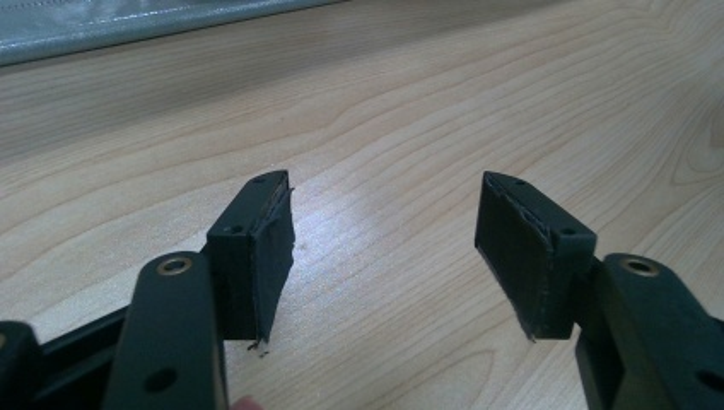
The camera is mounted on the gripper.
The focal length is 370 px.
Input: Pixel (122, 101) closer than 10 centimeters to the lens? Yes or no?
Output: no
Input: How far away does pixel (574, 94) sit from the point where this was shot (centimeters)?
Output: 24.7 centimeters
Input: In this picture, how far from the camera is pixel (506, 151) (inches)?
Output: 8.0 inches
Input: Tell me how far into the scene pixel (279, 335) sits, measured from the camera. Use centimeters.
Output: 13.0 centimeters
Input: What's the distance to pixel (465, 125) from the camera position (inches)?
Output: 8.0 inches
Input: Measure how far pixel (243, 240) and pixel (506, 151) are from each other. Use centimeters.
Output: 16.9 centimeters
